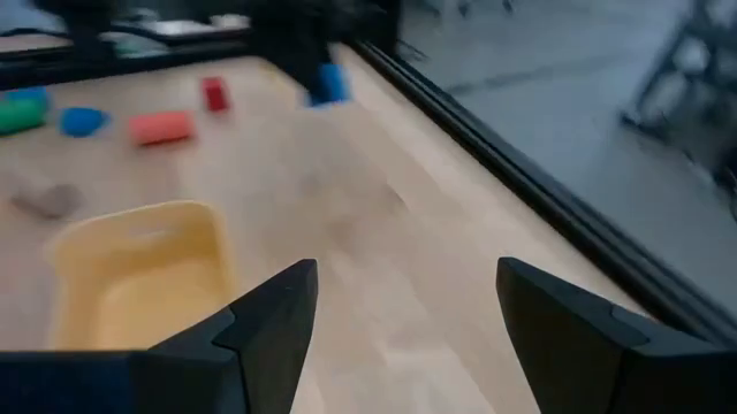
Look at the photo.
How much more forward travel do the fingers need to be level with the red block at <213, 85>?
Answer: 37.1 cm more.
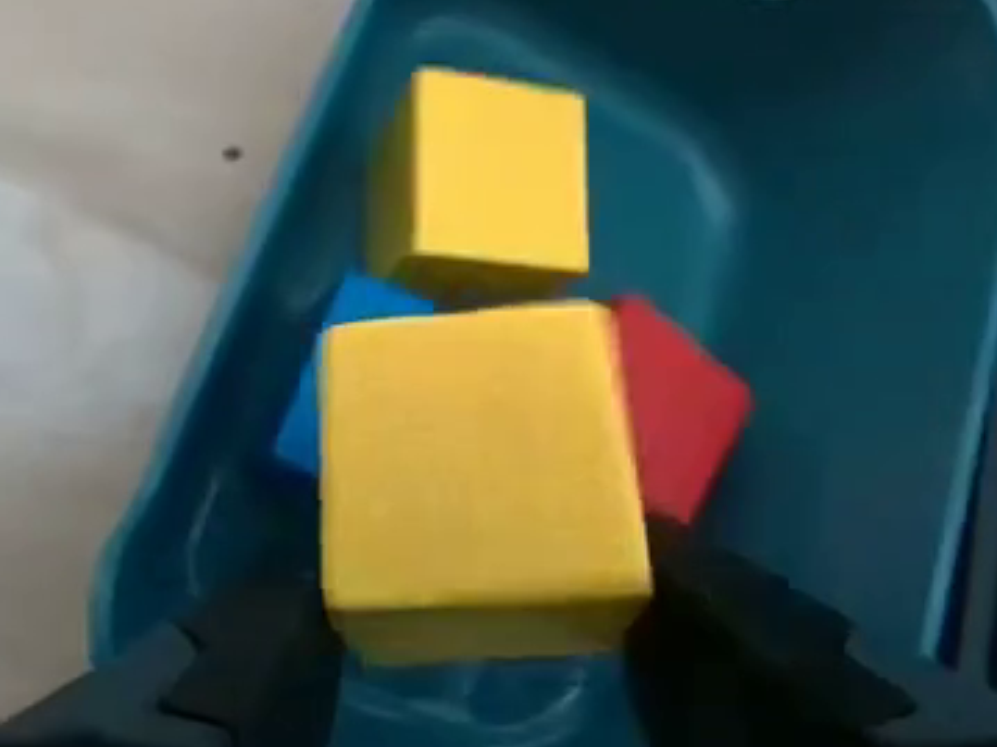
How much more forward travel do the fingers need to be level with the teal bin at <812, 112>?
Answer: 7.8 cm more.
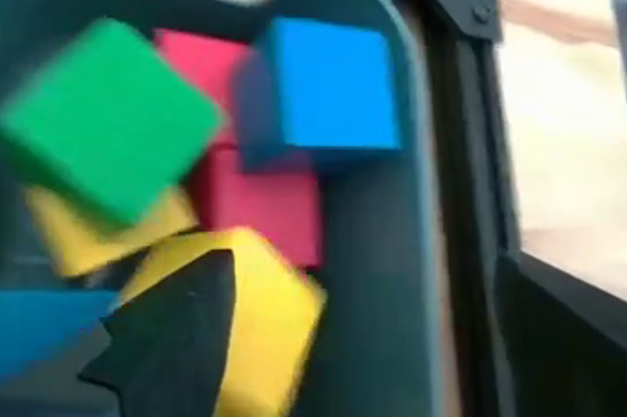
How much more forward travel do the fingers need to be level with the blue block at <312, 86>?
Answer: 3.0 cm more.
